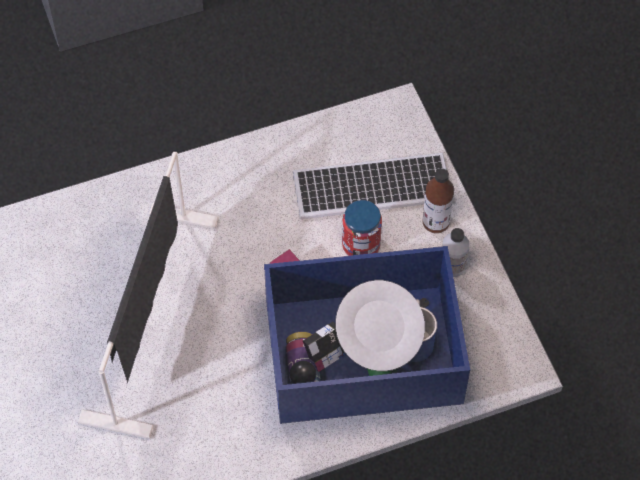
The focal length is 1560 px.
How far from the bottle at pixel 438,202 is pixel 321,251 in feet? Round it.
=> 1 ft.
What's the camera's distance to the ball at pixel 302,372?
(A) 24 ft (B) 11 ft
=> (B) 11 ft
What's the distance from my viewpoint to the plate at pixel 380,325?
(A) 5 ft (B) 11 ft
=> (B) 11 ft
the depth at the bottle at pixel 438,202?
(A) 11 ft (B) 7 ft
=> (A) 11 ft
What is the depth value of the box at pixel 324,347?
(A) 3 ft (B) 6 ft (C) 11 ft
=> (C) 11 ft
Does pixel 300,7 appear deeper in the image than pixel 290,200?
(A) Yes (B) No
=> (A) Yes
